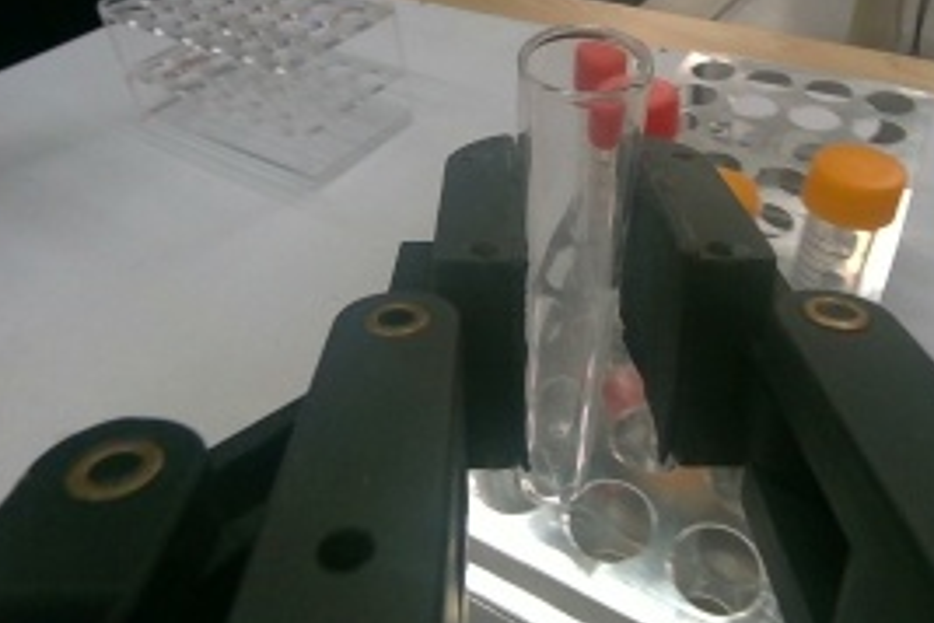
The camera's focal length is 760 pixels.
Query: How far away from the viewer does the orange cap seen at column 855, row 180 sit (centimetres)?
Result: 16.6 cm
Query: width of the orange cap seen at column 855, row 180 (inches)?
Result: 0.7 in
